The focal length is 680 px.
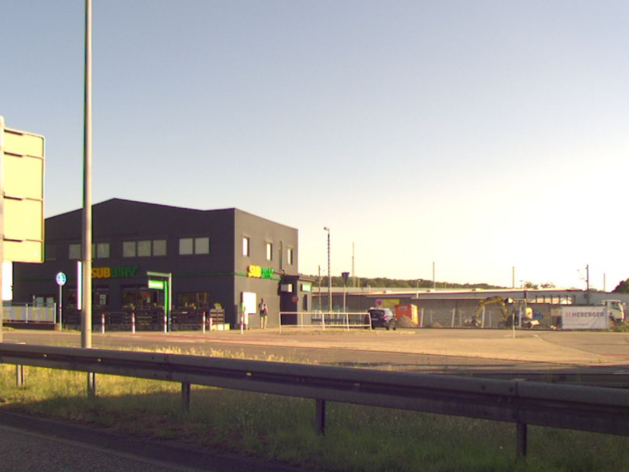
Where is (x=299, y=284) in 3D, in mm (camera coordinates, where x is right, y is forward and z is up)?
(-1097, 49263, -3476)

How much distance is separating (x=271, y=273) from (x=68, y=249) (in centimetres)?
1402

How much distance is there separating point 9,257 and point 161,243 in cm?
2851

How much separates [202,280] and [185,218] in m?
4.11

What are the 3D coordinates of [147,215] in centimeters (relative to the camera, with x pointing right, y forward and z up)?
(-1096, 4469, 124)

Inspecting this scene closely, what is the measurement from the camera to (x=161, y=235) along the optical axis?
1734 inches

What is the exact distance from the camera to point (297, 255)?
2033 inches

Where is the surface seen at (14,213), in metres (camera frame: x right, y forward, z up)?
(-7.08, 16.06, 0.50)

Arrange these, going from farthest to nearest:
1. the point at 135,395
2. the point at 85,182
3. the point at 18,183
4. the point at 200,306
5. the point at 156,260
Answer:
the point at 200,306
the point at 156,260
the point at 18,183
the point at 85,182
the point at 135,395

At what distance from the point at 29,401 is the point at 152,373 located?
2215mm

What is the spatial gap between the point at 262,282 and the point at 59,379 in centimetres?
3438

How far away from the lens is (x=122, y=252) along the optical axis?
45.4 meters

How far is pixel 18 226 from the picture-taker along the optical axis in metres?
16.1

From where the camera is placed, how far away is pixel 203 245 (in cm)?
4302

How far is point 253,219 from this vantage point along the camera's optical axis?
147ft

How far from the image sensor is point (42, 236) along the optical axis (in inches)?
652

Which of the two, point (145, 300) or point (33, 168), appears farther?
point (145, 300)

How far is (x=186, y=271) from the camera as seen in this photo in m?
43.1

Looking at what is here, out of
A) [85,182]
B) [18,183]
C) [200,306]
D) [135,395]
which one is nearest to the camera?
[135,395]

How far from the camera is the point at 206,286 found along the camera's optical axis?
42396 mm

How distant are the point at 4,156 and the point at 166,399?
10081mm

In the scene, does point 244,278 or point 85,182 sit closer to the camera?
point 85,182

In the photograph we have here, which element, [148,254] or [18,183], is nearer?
[18,183]
